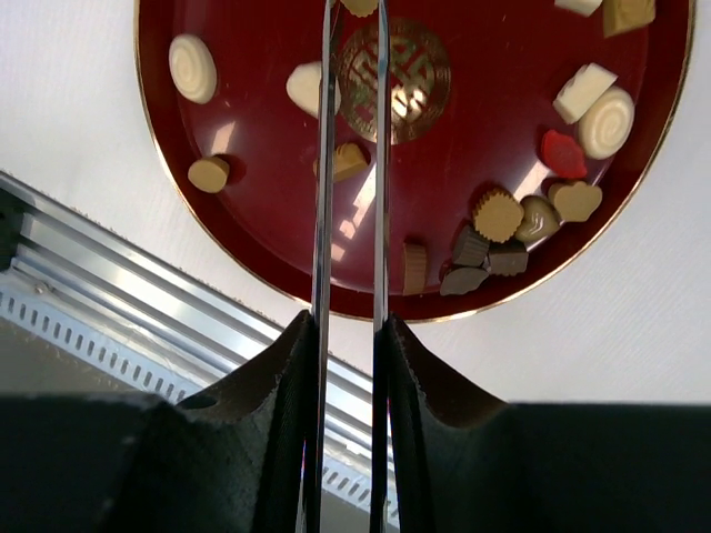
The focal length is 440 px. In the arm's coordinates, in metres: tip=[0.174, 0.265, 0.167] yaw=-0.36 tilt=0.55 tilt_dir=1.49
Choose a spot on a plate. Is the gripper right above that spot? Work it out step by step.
Plate: at (492, 63)
Spot straight below the gripper: (391, 215)
Gap right in the picture ≈ 0.056 m
Gap up in the picture ≈ 0.093 m
Picture right, in the arm's axes = (cos(yaw), sin(yaw)) = (cos(-0.36), sin(-0.36)) = (0.936, -0.352)
Picture up, in the arm's axes = (-sin(yaw), cos(yaw)) = (0.352, 0.936)
Move = gap right × picture right + gap up × picture up = 0.056 × (0.936, -0.352) + 0.093 × (0.352, 0.936) = (0.085, 0.067) m
Target = tip + move = (0.174, 0.265) + (0.085, 0.067) = (0.259, 0.332) m
Length of the move = √(0.085² + 0.067²) = 0.108 m
Lined up (within 0.02 m)? 0.108 ≥ 0.02, so no
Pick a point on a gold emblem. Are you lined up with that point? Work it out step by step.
Gold emblem: at (420, 74)
Spot straight below the gripper: (391, 215)
Gap right in the picture ≈ 0.014 m
Gap up in the picture ≈ 0.087 m
Picture right, in the arm's axes = (cos(yaw), sin(yaw)) = (cos(-0.36), sin(-0.36)) = (0.936, -0.352)
Picture up, in the arm's axes = (-sin(yaw), cos(yaw)) = (0.352, 0.936)
Move = gap right × picture right + gap up × picture up = 0.014 × (0.936, -0.352) + 0.087 × (0.352, 0.936) = (0.044, 0.077) m
Target = tip + move = (0.174, 0.265) + (0.044, 0.077) = (0.218, 0.342) m
Length of the move = √(0.044² + 0.077²) = 0.089 m
Lined up (within 0.02 m)? 0.089 ≥ 0.02, so no
